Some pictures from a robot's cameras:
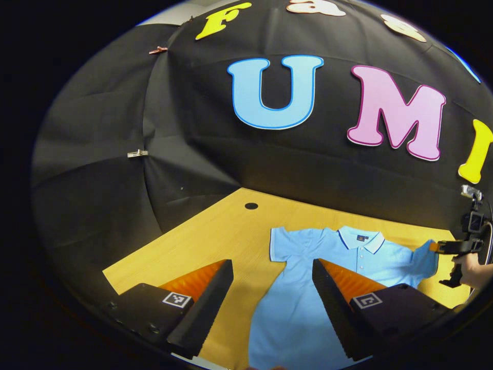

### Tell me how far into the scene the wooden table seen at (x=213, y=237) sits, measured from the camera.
46.6 centimetres.

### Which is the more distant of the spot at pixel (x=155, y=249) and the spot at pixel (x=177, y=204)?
The spot at pixel (x=177, y=204).

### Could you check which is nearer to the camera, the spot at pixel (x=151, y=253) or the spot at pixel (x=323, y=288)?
The spot at pixel (x=323, y=288).

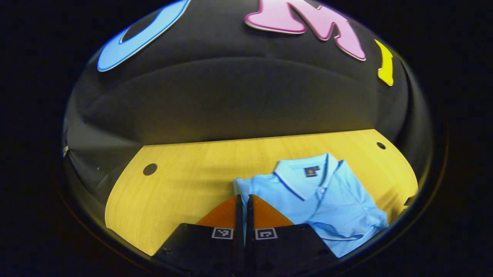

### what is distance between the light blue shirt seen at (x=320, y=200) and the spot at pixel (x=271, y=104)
24.9 centimetres.

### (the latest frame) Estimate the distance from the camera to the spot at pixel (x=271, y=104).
25.6 centimetres.

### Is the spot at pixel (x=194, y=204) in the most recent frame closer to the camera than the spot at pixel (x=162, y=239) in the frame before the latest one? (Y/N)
Y.

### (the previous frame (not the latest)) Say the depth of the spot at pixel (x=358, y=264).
31.0 centimetres.

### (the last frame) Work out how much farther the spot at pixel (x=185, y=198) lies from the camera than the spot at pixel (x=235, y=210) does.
9.4 centimetres.

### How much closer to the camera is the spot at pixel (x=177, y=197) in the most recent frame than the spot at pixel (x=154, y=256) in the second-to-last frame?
17.6 centimetres.

